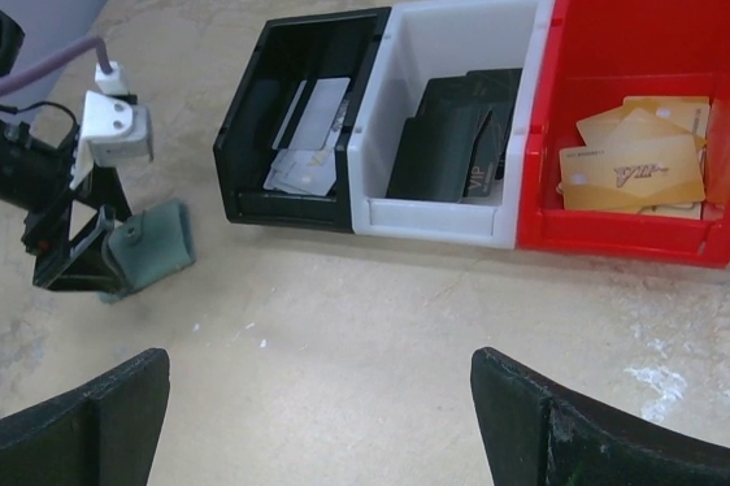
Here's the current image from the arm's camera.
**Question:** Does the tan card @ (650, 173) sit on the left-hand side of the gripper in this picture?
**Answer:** No.

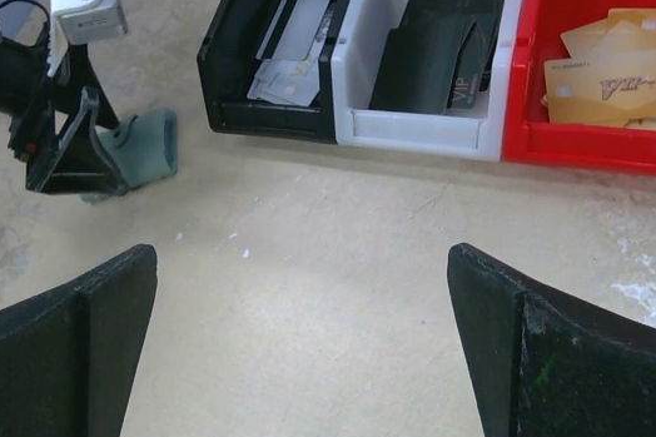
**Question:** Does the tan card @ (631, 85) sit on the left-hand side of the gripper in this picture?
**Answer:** No.

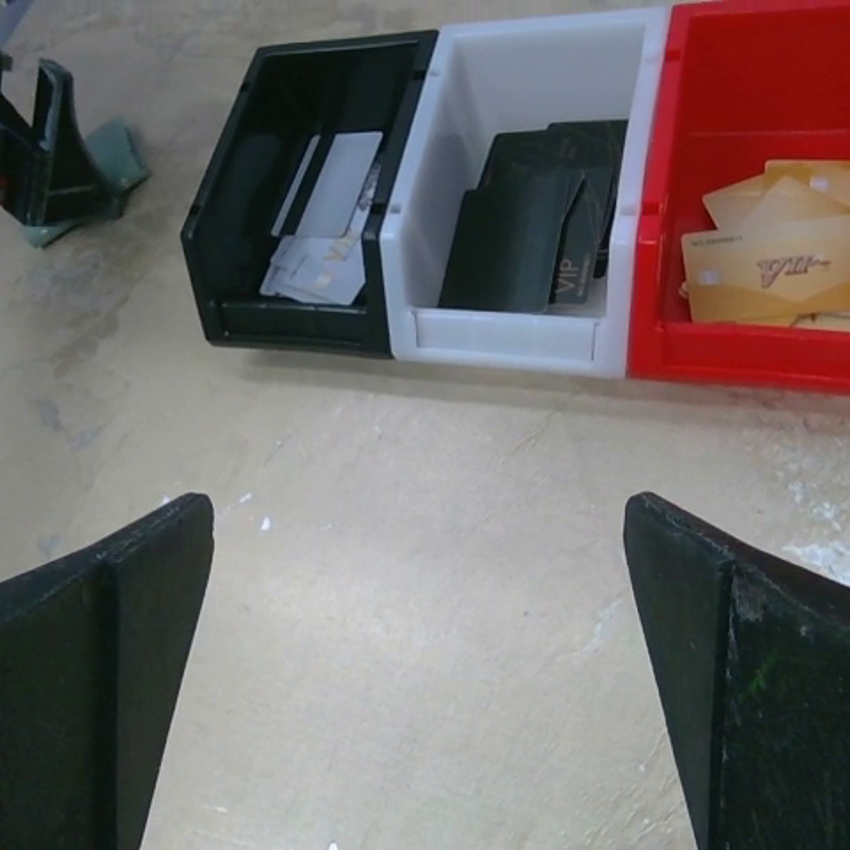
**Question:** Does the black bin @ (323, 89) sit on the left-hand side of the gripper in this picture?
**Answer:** Yes.

